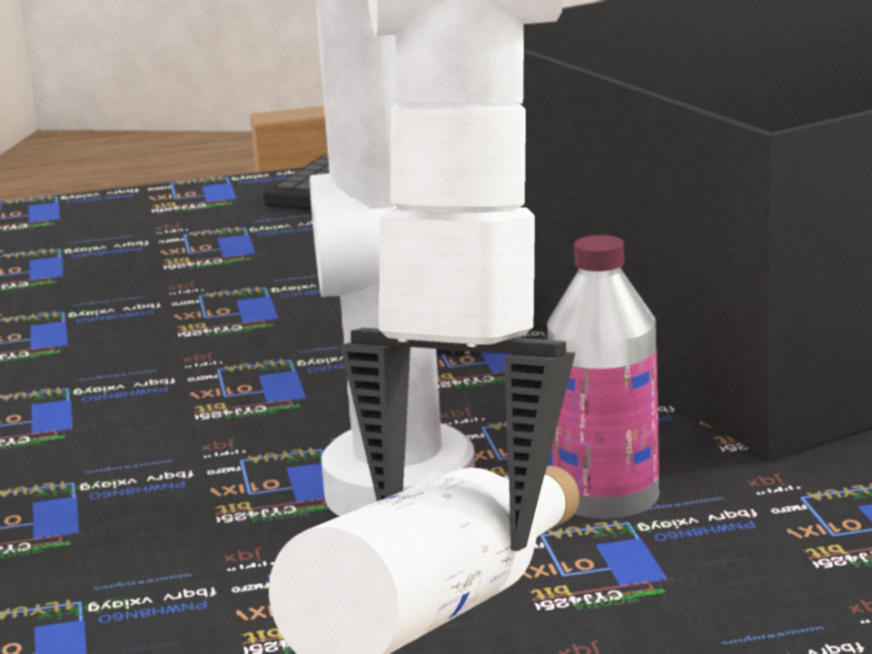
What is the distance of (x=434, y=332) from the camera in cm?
86.7

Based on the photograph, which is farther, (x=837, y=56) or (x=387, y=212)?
(x=837, y=56)

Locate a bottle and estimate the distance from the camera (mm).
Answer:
(406, 562), 801 mm

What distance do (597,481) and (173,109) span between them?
13.341ft

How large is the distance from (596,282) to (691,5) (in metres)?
0.519

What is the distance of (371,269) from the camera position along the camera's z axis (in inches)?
46.70

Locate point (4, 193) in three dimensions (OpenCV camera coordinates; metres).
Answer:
(-1.037, -0.320, 4.738)

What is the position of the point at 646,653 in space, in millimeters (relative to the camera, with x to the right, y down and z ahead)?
(115, 179, 1083)

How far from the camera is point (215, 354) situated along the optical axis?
1533 mm

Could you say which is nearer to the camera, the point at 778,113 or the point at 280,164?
the point at 778,113

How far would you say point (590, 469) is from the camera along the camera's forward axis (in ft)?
4.021

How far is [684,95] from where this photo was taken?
166.8 centimetres

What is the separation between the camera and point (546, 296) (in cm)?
151.1

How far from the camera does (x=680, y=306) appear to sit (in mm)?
1348

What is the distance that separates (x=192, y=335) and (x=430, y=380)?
390 millimetres

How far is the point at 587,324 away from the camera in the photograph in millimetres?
1197

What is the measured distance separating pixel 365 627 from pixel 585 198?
68.1cm

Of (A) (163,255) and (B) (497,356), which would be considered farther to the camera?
(A) (163,255)
